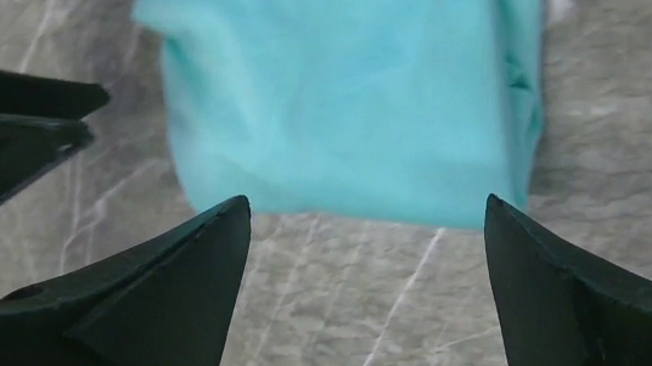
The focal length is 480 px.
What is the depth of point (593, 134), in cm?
25.0
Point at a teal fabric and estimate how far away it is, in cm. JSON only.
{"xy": [352, 65], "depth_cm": 24.2}
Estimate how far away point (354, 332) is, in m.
0.331
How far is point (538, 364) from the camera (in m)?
0.096
